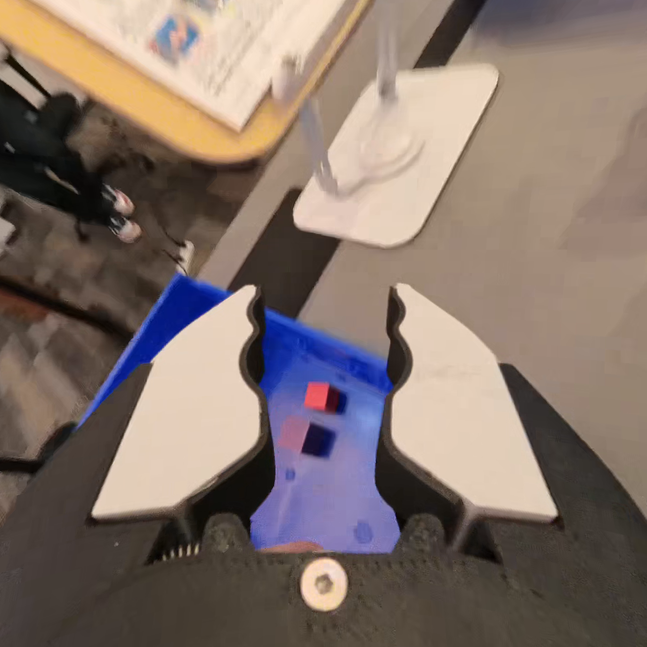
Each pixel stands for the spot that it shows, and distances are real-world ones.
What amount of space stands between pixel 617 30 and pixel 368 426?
0.417 meters

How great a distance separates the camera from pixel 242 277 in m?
0.454

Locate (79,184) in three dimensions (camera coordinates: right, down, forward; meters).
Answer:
(-1.282, -0.730, 2.001)

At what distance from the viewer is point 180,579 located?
5.0cm

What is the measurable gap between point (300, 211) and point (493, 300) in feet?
0.806

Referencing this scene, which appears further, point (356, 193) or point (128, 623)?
point (356, 193)

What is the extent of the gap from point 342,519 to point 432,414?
0.243 metres

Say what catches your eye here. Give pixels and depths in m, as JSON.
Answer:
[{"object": "blue bin", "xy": [168, 323], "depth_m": 0.342}]

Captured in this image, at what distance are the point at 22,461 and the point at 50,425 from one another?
43.8 cm

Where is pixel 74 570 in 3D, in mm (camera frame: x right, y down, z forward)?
(-35, 35, 54)

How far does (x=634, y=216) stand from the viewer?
0.887 ft

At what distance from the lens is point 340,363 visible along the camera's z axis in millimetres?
281

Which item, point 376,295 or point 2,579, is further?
point 376,295

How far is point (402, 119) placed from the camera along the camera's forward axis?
41.5 cm

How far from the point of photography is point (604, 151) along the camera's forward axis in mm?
300

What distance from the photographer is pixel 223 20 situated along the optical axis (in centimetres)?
24.5

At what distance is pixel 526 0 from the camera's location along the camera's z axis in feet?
1.336

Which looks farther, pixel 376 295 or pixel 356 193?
pixel 356 193
